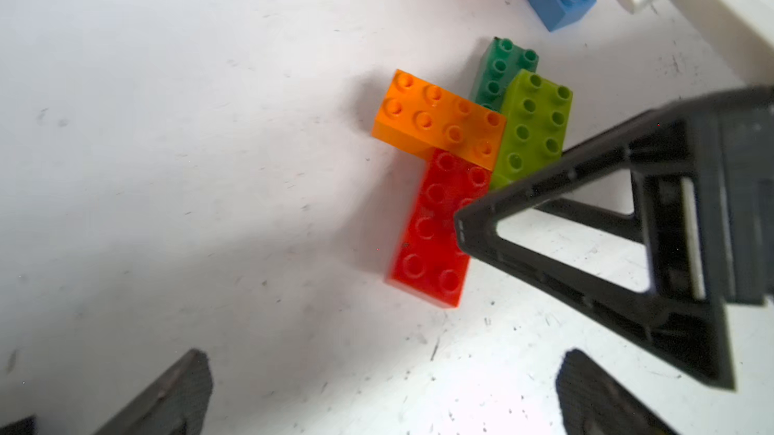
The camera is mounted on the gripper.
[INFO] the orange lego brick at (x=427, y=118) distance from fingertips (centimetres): 11.3
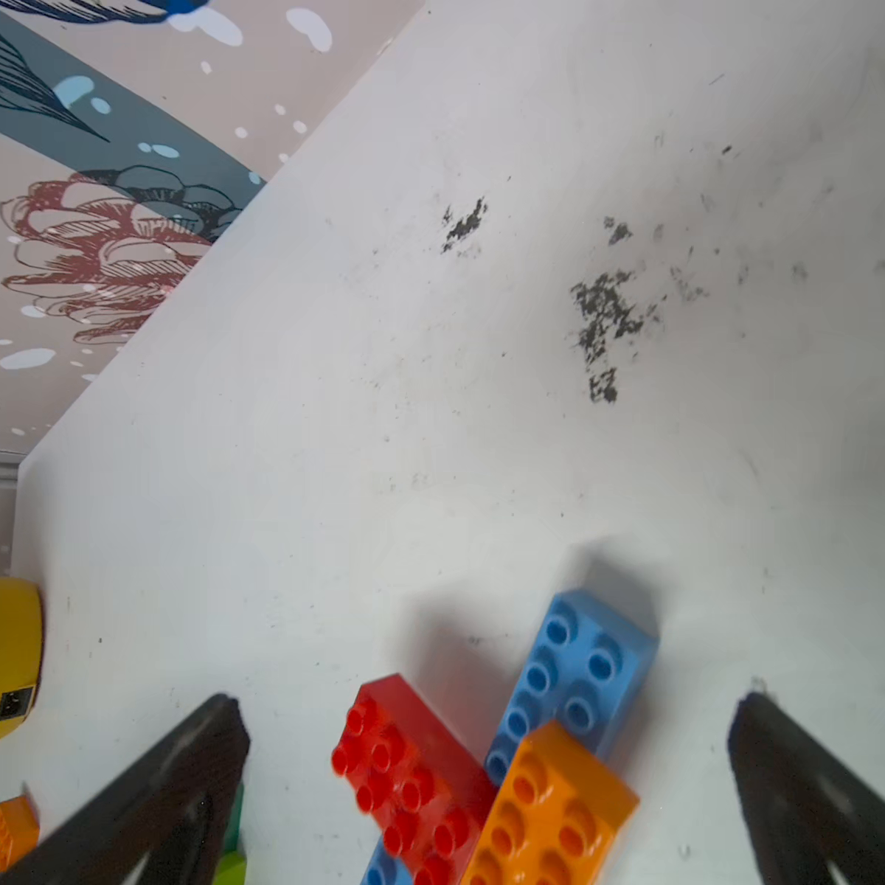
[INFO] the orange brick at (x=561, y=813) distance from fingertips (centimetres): 6.0
